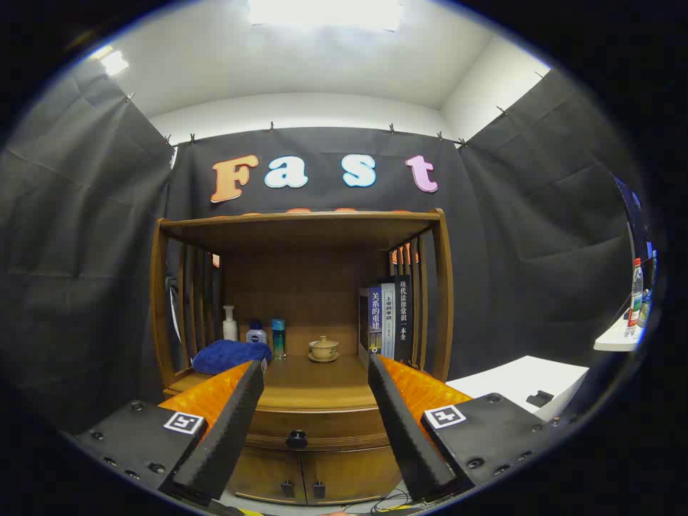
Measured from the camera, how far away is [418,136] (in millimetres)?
1501

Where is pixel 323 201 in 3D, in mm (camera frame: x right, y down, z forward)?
(-106, -356, 1257)

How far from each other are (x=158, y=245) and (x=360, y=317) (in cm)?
56.3

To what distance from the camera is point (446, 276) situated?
407 millimetres

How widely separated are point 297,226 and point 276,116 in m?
1.817

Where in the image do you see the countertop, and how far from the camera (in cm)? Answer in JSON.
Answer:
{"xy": [308, 390], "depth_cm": 42.7}

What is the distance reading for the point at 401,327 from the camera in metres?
0.541

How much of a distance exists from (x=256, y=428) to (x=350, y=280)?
0.561 meters

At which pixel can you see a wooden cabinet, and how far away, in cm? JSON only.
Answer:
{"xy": [301, 287], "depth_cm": 73.8}

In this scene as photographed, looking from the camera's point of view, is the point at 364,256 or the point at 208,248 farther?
the point at 364,256

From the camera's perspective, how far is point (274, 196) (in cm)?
124.3

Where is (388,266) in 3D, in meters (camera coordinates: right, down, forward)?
(0.149, 0.033, 0.768)

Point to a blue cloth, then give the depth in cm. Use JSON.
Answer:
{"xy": [229, 355], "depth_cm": 48.8}

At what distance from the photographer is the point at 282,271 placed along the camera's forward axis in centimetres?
74.3

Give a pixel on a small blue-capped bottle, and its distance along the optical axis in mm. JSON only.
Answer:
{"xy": [256, 333], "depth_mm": 639}

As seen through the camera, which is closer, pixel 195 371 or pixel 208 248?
pixel 195 371

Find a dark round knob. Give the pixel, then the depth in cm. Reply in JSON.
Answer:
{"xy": [297, 438], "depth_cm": 30.4}

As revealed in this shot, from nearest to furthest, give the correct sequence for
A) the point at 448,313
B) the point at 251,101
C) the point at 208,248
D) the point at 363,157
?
the point at 448,313
the point at 208,248
the point at 363,157
the point at 251,101

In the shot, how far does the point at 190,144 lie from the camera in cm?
132.6

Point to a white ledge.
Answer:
(620, 337)

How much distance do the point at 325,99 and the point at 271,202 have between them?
1509 mm

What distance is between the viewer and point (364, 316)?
598 millimetres

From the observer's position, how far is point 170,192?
120.0 cm
